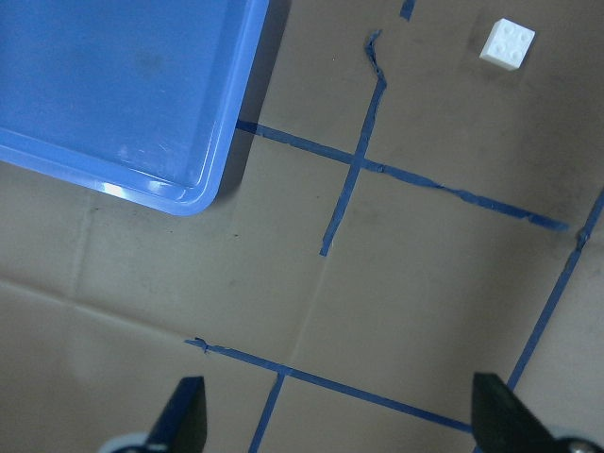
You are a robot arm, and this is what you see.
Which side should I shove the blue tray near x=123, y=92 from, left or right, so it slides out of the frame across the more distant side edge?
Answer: left
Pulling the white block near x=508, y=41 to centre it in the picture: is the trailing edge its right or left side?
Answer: right
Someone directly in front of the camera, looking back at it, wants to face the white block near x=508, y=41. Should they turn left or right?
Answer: left
